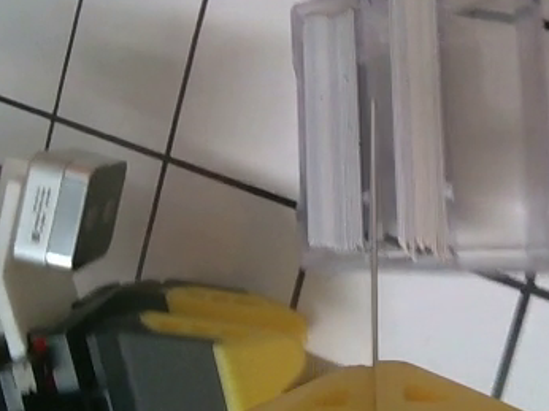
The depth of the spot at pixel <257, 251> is 30.8 cm.
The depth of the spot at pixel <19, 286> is 24.8 cm.
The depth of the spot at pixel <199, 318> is 27.9 cm.
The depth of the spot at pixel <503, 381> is 23.7 cm.
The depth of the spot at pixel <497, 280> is 23.8 cm.
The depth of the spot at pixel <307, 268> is 29.1 cm.
